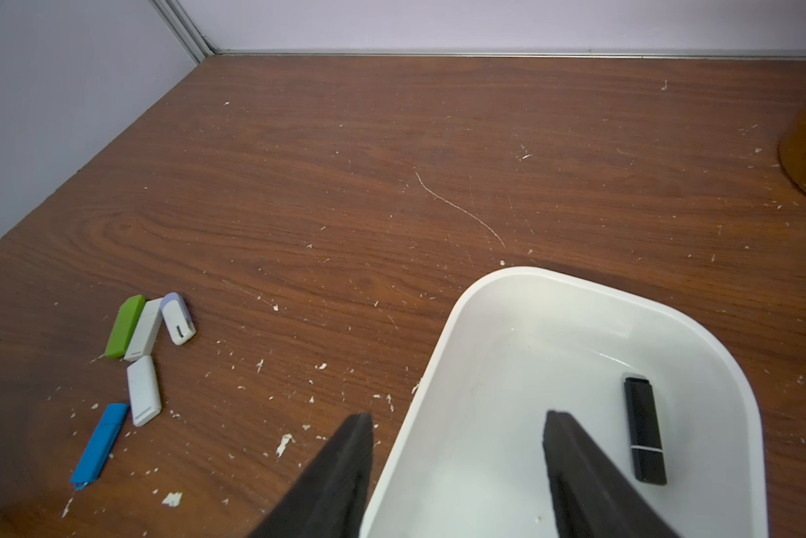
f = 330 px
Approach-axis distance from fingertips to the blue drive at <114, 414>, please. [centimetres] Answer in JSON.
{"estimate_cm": 12.7}
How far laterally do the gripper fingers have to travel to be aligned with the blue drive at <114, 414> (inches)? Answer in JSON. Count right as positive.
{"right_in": -11.2}
